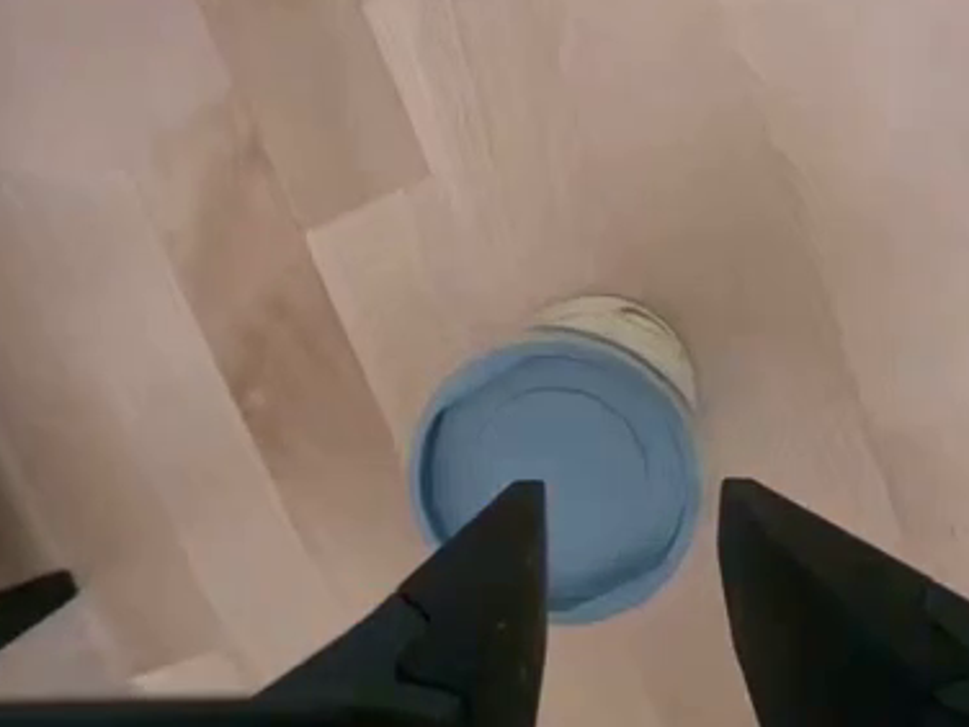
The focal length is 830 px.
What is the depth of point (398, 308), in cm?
26.6
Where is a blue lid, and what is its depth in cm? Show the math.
Position in the image: (555, 413)
Endpoints: (439, 390), (687, 548)
Apparent span = sqrt((687 - 439)^2 + (548 - 390)^2) = 294 px
Actual span ≈ 6.3 cm
Depth = focal length * actual span / apparent span = 830 * 6.3 / 294 = 17.8 cm
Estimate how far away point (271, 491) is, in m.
0.289
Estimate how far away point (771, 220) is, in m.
0.242
